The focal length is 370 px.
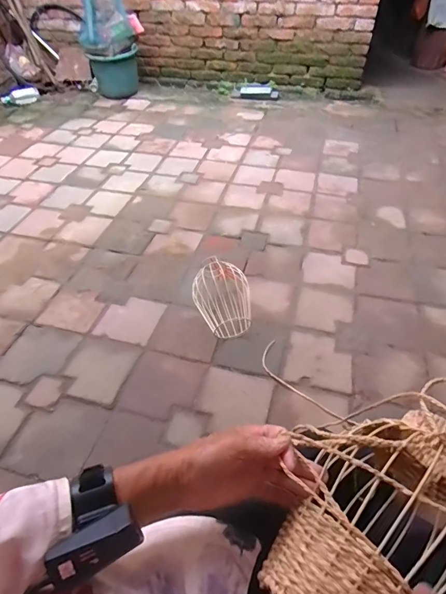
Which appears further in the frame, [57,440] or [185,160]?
[185,160]

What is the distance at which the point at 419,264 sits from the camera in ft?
4.642

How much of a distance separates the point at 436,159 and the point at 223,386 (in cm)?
181.4

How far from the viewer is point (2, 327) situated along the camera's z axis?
47.18 inches

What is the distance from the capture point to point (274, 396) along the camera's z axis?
99.7 cm

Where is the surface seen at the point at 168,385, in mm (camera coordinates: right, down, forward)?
(-153, 251, 1037)

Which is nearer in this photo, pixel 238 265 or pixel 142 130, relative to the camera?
pixel 238 265

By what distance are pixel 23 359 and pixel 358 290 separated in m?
1.131

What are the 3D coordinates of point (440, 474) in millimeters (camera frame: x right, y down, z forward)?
(257, 209, 434)

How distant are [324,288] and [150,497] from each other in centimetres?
106.1

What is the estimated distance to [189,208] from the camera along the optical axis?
1.670 metres

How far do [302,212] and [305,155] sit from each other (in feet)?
2.031

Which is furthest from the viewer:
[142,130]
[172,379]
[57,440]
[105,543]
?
[142,130]

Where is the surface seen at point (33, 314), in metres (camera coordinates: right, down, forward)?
(-0.647, 0.061, 1.256)

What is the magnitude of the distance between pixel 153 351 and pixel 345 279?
2.450 feet

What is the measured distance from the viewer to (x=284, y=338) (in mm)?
1138

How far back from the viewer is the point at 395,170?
6.264ft

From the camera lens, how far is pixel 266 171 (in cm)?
192.5

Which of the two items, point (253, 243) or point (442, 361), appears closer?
point (442, 361)

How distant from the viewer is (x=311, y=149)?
2113mm

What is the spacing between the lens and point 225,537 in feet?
1.263

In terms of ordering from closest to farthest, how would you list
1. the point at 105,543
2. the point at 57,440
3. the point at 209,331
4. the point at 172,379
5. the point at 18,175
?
the point at 105,543
the point at 57,440
the point at 172,379
the point at 209,331
the point at 18,175

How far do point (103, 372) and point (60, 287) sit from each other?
1.469ft
